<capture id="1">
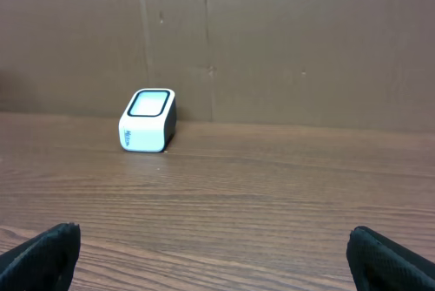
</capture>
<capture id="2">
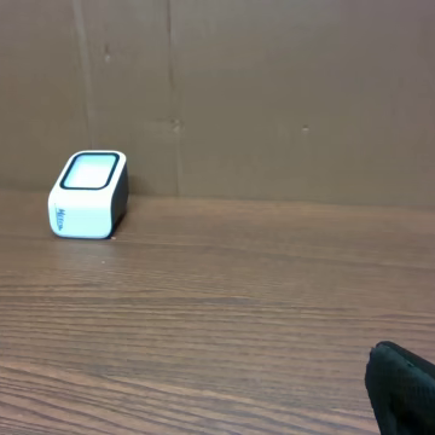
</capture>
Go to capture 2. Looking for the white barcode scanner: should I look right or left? left
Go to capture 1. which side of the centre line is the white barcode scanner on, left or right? left
